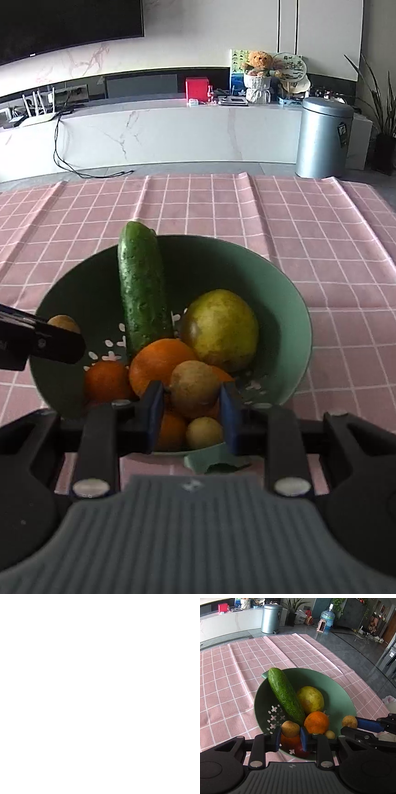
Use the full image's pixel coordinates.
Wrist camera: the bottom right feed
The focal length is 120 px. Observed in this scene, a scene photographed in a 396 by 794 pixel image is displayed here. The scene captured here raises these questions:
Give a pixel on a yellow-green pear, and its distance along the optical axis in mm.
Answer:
(310,698), 247 mm

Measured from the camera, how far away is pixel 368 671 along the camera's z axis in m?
1.50

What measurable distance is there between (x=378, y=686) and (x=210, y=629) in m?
2.25

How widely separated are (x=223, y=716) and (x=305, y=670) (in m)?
0.21

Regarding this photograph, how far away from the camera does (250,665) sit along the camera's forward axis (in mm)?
352

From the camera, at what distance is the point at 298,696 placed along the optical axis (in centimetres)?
26.0

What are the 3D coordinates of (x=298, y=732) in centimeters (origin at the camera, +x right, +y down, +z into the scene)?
(0.0, 4.5, 14.5)

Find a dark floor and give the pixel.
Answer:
[355,646]

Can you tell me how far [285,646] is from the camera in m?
0.47

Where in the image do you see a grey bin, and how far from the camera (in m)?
(271, 619), 1.250 m

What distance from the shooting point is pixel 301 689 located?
26.9 centimetres

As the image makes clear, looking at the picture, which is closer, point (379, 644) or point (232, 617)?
point (232, 617)

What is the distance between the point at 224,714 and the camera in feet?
0.76

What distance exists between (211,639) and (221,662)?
127.9 centimetres

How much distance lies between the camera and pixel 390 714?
15.4 cm

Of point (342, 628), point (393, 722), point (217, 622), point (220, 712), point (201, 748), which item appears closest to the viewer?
point (393, 722)

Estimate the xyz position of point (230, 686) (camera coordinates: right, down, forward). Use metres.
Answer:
(-0.179, -0.027, 0.283)

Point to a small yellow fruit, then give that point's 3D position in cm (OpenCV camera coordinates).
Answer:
(330,734), at (6.5, 7.6, 22.6)

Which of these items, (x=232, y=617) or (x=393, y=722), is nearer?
(x=393, y=722)

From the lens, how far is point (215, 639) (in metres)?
1.12

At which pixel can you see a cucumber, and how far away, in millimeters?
[284, 694], 211 millimeters

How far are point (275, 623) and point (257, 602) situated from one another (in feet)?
1.62

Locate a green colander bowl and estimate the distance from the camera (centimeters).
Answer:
(337, 691), 26.6 centimeters
